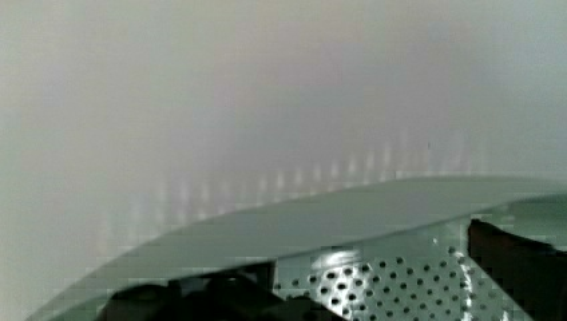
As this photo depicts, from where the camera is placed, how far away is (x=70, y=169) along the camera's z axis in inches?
7.27

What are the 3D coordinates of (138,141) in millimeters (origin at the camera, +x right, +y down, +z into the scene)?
(-67, -7, 184)

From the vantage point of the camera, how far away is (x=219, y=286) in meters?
0.102

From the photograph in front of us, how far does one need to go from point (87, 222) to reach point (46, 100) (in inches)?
2.29

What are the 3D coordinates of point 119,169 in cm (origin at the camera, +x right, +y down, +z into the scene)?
(-7.6, 0.6, 18.4)

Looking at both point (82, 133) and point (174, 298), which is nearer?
point (174, 298)

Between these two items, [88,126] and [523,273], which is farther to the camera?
[88,126]

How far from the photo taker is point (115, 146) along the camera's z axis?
0.184 m

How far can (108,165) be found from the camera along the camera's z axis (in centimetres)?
18.4

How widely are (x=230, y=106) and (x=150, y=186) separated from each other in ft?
0.167

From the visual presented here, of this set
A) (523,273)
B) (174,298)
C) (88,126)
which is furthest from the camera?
(88,126)

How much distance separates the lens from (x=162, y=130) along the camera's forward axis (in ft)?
0.603

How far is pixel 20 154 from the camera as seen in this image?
0.610 ft

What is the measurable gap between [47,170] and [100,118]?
0.109ft

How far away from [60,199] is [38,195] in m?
0.010

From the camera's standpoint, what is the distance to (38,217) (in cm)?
18.5

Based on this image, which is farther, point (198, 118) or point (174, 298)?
point (198, 118)

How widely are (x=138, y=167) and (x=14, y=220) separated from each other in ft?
0.198

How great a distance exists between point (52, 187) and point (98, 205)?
21mm

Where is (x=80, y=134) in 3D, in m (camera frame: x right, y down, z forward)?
(-0.093, -0.010, 0.185)

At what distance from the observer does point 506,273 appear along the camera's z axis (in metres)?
0.147

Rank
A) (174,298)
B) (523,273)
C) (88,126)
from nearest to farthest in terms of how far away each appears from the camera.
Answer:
(174,298) < (523,273) < (88,126)

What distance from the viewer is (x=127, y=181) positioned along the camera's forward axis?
185mm
